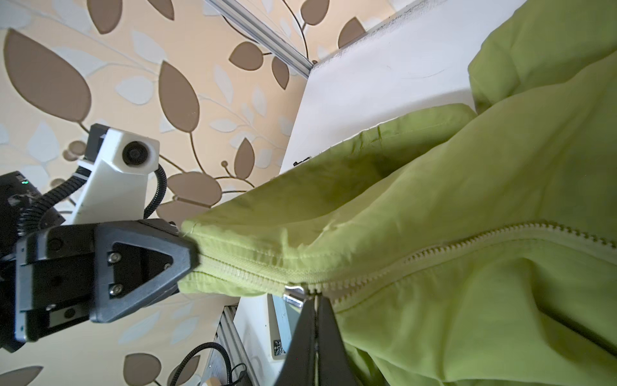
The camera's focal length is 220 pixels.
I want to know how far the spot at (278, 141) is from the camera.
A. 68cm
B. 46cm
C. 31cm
A
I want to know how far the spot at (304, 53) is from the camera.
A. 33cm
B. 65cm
B
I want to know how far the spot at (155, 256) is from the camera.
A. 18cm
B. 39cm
A
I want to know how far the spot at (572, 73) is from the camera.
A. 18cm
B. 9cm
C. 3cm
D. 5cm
A
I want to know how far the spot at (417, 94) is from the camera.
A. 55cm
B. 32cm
B
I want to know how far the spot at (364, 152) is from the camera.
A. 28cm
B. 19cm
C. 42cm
A
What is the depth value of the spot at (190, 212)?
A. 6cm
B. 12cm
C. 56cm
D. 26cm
C
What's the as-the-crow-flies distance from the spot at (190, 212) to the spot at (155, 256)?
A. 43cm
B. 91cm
A
